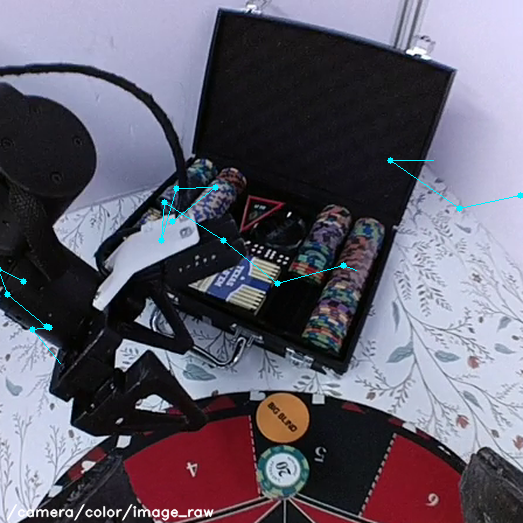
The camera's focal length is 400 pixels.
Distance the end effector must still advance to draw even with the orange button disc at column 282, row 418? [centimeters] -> 19.7 centimetres
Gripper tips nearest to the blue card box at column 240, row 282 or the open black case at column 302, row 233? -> The blue card box
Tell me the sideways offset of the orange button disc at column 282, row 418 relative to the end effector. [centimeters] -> Left 0.9 centimetres
